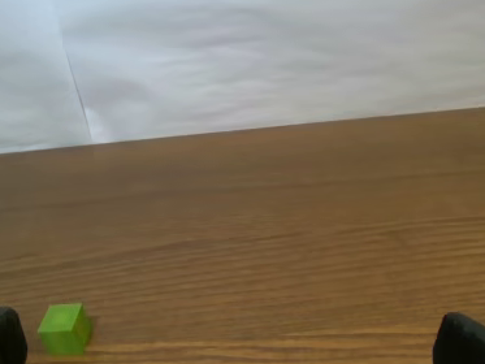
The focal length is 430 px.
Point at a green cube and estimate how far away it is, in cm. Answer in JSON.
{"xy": [65, 329], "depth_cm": 31.2}
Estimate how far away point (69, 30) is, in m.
0.57
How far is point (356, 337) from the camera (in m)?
0.30
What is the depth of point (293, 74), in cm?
60.0
